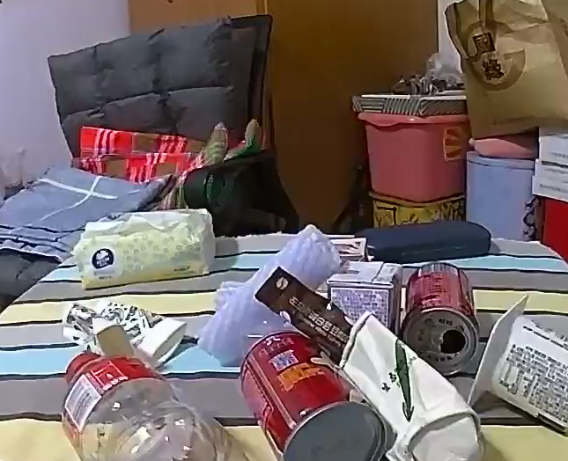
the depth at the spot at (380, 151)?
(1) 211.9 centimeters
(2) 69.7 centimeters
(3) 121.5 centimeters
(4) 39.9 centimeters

(3)

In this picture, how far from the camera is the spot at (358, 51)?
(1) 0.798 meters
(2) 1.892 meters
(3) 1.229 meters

(3)

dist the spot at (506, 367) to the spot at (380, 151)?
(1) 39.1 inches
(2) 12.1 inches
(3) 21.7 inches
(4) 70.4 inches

(1)

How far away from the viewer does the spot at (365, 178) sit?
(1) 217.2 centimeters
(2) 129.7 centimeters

(2)

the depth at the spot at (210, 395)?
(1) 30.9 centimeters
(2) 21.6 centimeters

(1)

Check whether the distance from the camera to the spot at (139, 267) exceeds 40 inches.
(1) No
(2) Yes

(1)

